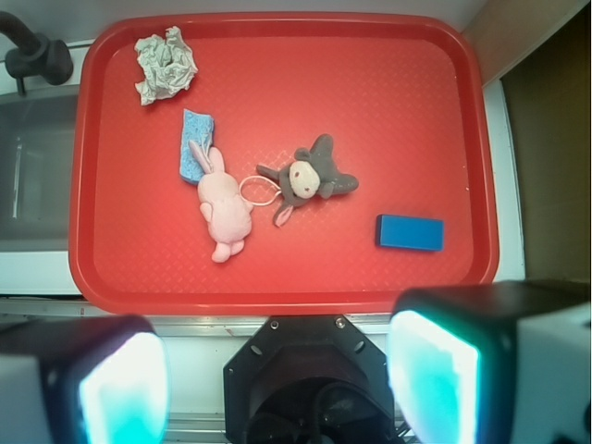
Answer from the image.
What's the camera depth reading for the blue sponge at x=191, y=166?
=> 29.3 centimetres.
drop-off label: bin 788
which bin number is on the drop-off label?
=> The drop-off label says bin 788.
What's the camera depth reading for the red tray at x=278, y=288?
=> 29.6 centimetres.
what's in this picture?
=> A red tray holding two small plush toys, a light blue sponge, a blue block and a crumpled piece of paper, with gripper parts at the bottom edge.
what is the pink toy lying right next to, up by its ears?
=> Its ears are up against the light blue sponge.
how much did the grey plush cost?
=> Can't tell from a photo.
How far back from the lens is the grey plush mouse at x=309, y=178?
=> 26.9 centimetres.
